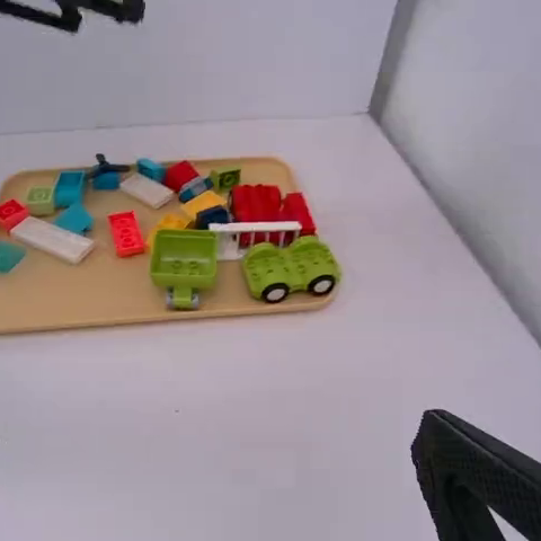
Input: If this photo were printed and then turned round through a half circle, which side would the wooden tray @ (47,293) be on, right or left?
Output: Right.
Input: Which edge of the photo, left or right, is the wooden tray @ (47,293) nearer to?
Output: Left.
